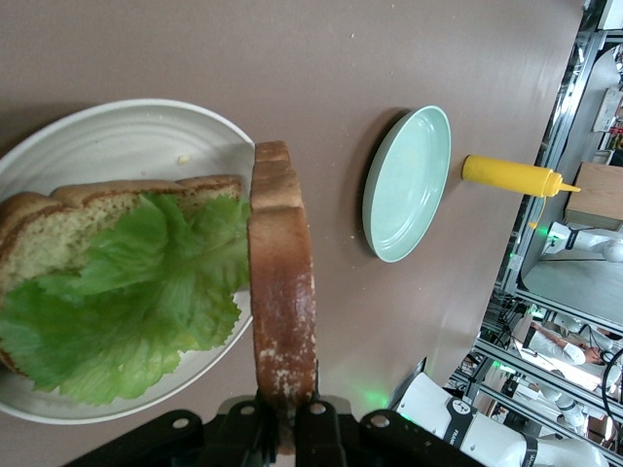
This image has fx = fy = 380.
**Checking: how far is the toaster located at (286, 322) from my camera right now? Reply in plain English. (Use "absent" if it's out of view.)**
absent

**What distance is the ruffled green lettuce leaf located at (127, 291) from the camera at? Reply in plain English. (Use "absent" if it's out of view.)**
Approximately 20.8cm.

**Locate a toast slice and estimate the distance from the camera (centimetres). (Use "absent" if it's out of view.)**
(58, 229), 18.0cm

